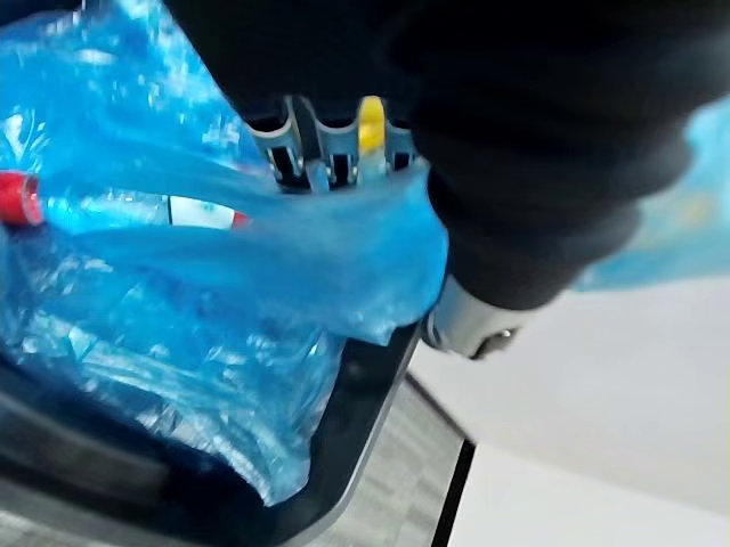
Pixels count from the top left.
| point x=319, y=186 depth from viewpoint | 14 centimetres |
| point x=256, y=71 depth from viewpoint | 6 centimetres |
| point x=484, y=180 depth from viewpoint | 6 centimetres |
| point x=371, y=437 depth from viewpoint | 20 centimetres |
